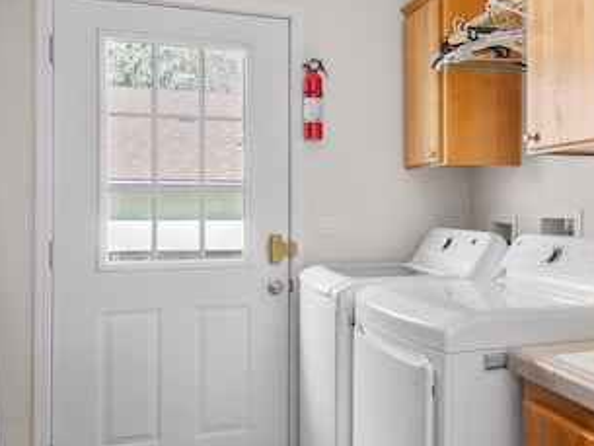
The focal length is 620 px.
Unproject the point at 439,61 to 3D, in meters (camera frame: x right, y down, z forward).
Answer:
(0.51, -0.57, 2.14)

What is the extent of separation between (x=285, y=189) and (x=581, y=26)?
1.53m

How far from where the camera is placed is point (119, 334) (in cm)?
266

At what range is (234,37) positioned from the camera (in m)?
2.74

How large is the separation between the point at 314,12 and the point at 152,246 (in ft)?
4.09

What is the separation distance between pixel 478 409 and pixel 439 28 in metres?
1.62

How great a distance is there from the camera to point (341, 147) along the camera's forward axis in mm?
2840

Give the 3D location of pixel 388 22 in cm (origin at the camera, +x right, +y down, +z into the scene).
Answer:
(44, -95, 288)

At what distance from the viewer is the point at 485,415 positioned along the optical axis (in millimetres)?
1430

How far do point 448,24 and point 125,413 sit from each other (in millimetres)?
2042

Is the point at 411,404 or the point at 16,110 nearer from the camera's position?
the point at 411,404

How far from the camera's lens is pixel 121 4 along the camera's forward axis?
2.66 m

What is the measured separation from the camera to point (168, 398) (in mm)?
2696

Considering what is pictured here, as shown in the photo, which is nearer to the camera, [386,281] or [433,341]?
[433,341]

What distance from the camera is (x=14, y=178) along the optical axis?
258 cm

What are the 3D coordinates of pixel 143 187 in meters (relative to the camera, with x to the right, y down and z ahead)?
(-0.61, -0.15, 2.67)

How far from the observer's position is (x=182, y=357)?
2.71 meters

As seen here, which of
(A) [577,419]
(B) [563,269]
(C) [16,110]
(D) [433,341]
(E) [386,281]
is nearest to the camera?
(A) [577,419]

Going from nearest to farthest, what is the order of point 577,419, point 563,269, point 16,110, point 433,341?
1. point 577,419
2. point 433,341
3. point 563,269
4. point 16,110

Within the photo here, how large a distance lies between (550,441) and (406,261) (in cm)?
165

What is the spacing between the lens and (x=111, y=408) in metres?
2.66

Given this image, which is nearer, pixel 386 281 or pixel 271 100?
pixel 386 281

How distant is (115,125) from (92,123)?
0.28 ft
